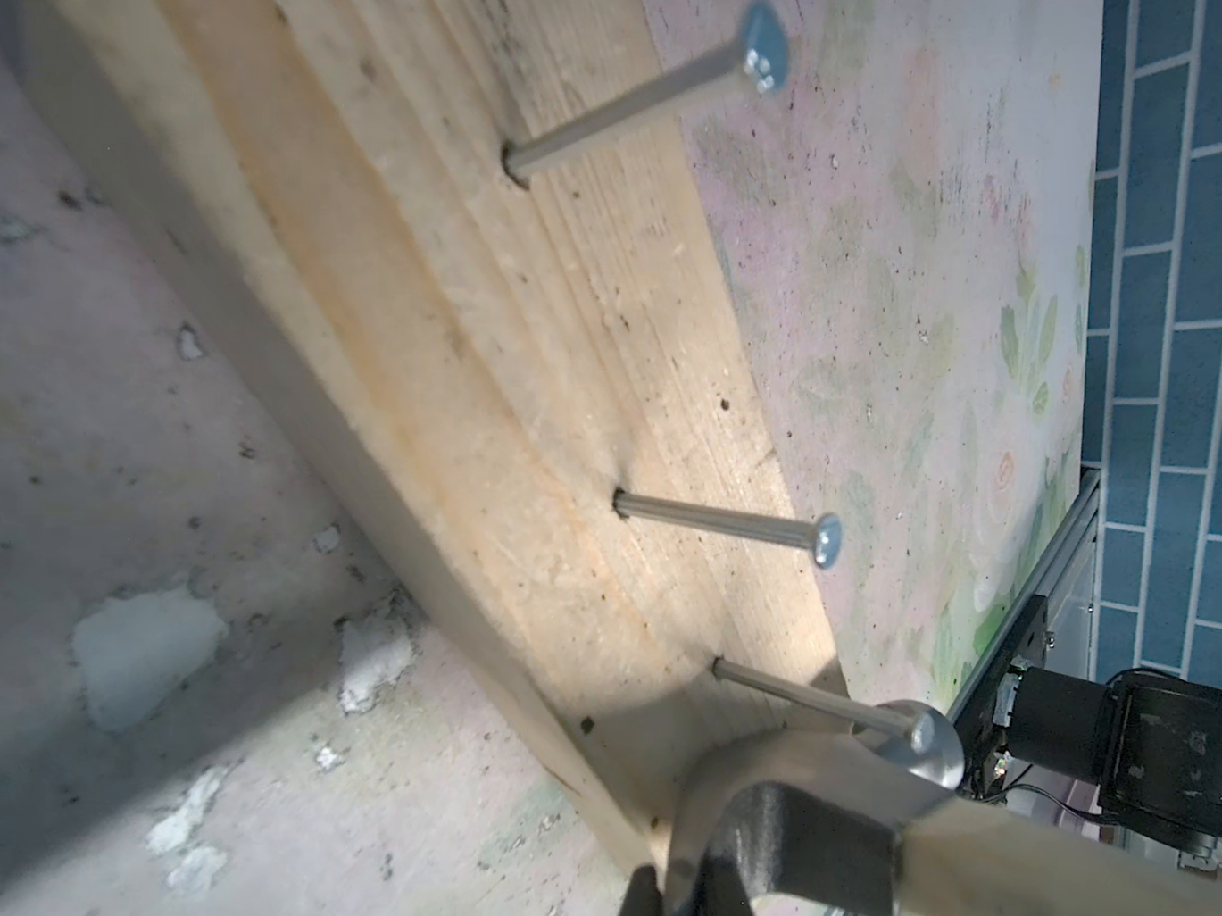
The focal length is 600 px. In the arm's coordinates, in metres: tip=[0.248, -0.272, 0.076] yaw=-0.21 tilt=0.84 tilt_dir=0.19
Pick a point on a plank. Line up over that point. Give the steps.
Plank: pixel (483, 339)
Spot straight below the gripper: (475, 724)
Offset right in the picture ≈ -0.015 m
Offset up in the picture ≈ 0.078 m
Picture right, in the arm's axes = (cos(yaw), sin(yaw)) = (cos(-0.21), sin(-0.21)) = (0.978, -0.208)
Picture up, in the arm's axes = (-sin(yaw), cos(yaw)) = (0.208, 0.978)
Move = offset right · picture right + offset up · picture up = -0.015 · (0.978, -0.208) + 0.078 · (0.208, 0.978) = (0.002, 0.079) m
Goal = tip + move = (0.248, -0.272) + (0.002, 0.079) = (0.250, -0.193) m
Distance to move = √(0.002² + 0.079²) = 0.079 m
Lined up already (within 0.02 m)? 0.079 ≥ 0.02, so no
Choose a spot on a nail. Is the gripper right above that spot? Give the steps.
Nail: pixel (751, 60)
Spot straight below the gripper: (475, 724)
Offset right in the picture ≈ -0.010 m (measured in the arm's xy plane; from this camera angle, the point appears right of the landing spot)
Offset up in the picture ≈ 0.098 m
Picture right, in the arm's axes = (cos(yaw), sin(yaw)) = (cos(-0.21), sin(-0.21)) = (0.978, -0.208)
Picture up, in the arm's axes = (-sin(yaw), cos(yaw)) = (0.208, 0.978)
Move = offset right · picture right + offset up · picture up = -0.010 · (0.978, -0.208) + 0.098 · (0.208, 0.978) = (0.011, 0.098) m
Goal = tip + move = (0.248, -0.272) + (0.011, 0.098) = (0.259, -0.174) m
Distance to move = √(0.011² + 0.098²) = 0.099 m
Lined up (within 0.02 m)? 0.099 ≥ 0.02, so no
